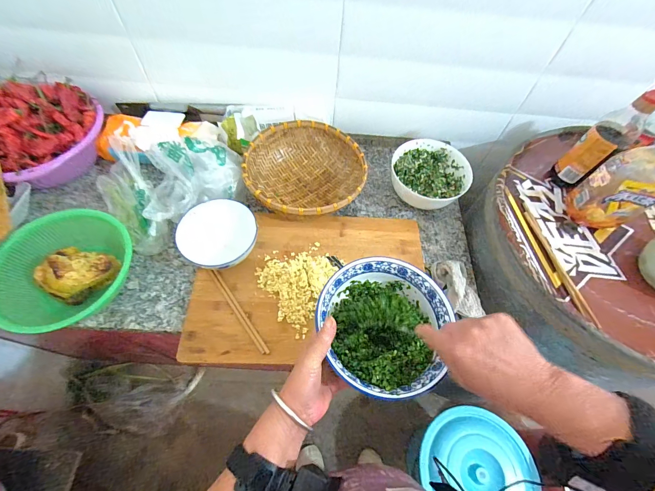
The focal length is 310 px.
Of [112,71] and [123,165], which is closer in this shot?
[123,165]

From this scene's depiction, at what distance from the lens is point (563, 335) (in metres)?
0.531

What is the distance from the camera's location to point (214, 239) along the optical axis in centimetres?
60.5

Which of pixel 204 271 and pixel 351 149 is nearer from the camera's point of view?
pixel 204 271

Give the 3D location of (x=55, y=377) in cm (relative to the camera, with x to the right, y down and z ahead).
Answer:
(-92.8, 45.0, 104.1)

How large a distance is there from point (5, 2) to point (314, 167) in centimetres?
71.0

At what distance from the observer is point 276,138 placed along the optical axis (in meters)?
0.744

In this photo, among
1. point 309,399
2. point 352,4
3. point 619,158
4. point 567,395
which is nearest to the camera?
point 567,395

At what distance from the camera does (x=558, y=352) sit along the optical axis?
579mm

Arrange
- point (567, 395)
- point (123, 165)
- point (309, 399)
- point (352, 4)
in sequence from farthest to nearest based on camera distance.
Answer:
point (123, 165), point (352, 4), point (309, 399), point (567, 395)

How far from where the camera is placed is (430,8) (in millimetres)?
607

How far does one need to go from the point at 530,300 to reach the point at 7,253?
3.102ft

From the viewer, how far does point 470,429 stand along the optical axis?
870 mm

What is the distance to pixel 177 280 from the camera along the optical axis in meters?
0.615

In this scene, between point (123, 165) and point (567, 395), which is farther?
point (123, 165)

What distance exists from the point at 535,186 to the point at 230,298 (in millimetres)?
667

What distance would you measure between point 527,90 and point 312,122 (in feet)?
1.630

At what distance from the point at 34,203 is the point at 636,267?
1207mm

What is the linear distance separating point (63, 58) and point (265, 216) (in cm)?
59.8

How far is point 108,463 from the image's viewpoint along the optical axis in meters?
0.948

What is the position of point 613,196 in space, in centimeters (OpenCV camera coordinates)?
(49.6, -8.5, 52.9)

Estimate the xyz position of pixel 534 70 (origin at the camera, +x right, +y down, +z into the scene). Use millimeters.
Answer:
(445, -377, 656)

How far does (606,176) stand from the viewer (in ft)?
1.719
